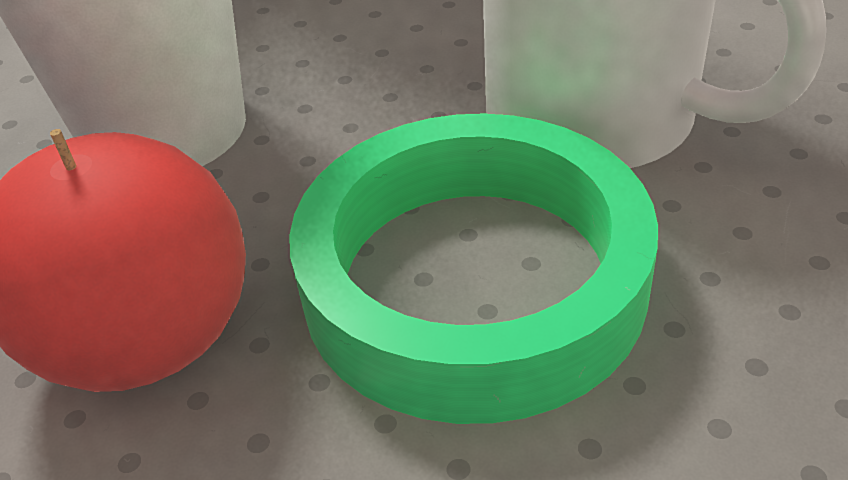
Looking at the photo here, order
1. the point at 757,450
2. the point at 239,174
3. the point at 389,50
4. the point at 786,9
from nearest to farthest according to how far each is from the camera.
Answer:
1. the point at 757,450
2. the point at 786,9
3. the point at 239,174
4. the point at 389,50

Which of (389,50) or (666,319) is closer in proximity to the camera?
(666,319)

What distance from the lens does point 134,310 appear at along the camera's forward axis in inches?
7.74

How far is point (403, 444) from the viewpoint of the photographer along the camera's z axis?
0.214 meters

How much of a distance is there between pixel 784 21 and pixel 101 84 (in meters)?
0.259

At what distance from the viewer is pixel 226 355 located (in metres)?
0.239

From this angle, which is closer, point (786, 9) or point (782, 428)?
point (782, 428)

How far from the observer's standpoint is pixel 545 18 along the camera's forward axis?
0.253m

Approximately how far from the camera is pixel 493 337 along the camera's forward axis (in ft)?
0.675

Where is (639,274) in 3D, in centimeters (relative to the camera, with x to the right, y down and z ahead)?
(5.4, 0.9, 21.7)

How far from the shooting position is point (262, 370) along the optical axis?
0.769 feet

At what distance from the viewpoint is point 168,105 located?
0.913ft

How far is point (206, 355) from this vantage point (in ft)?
0.786

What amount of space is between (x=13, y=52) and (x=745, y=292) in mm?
311

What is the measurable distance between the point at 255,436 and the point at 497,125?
0.118m

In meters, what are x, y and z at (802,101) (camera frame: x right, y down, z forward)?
(0.134, -0.049, 0.305)

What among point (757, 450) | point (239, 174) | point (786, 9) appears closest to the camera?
point (757, 450)

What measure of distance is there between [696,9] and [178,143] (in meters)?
0.171

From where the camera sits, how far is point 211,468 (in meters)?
0.213

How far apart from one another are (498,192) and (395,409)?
8.7cm

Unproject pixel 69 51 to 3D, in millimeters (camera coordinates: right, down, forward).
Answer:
(-106, -56, 257)

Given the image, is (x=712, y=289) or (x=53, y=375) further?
(x=712, y=289)

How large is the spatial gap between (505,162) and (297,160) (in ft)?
0.252
